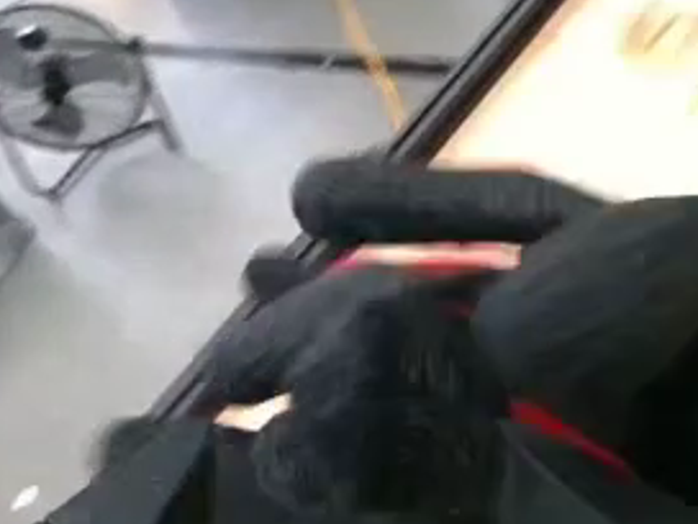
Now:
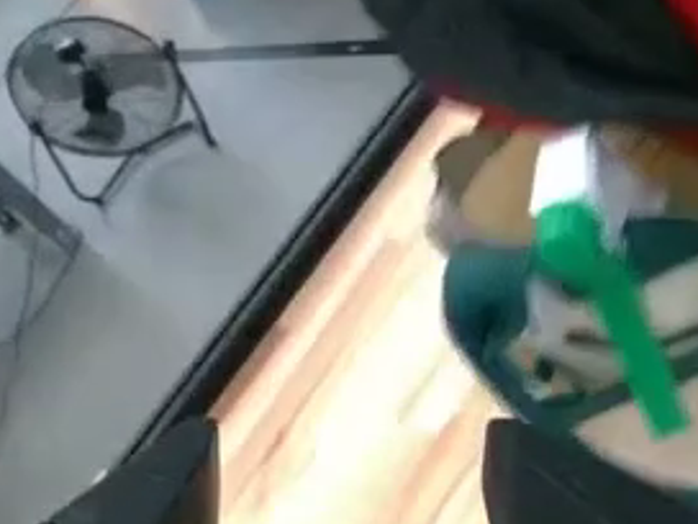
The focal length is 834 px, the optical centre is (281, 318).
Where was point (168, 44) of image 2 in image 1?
[134, 40]
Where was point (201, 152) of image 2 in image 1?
[163, 154]
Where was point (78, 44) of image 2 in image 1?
[40, 33]
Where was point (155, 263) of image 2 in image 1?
[105, 267]
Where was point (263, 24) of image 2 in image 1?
[237, 25]
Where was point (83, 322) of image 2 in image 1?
[25, 322]
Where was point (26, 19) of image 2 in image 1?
out of view
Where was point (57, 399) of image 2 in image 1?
out of view
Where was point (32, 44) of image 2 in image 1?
out of view
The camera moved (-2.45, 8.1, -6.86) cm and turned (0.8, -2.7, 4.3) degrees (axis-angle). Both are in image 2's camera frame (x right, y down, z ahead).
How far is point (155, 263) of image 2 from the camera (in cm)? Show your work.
Match in image 1: (105, 267)
Lens distortion: small
Without the rotation = (105, 267) rotated by (-0.8, 2.7, -4.3) degrees = (143, 291)
Shift in y = 291 − 263 = 28 px
Pixels from centre = 291 − 318 = -27 px
Depth = (focal length × move down − pixels from centre × move ahead) ÷ shift = (834 × 8.1 − (-27) × (-6.86)) ÷ 28 = (6755.4 − 185.22) ÷ 28 = 6570.18 ÷ 28 = 234.6 cm
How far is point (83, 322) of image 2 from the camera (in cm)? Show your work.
Match in image 1: (25, 322)
Lens distortion: small
Without the rotation = (25, 322) rotated by (-0.8, 2.7, -4.3) degrees = (69, 351)
Shift in y = 351 − 322 = 29 px
Pixels from centre = 351 − 318 = 33 px
Depth = (focal length × move down − pixels from centre × move ahead) ÷ shift = (834 × 8.1 − 33 × (-6.86)) ÷ 29 = (6755.4 − (-226.38)) ÷ 29 = 6981.78 ÷ 29 = 240.8 cm
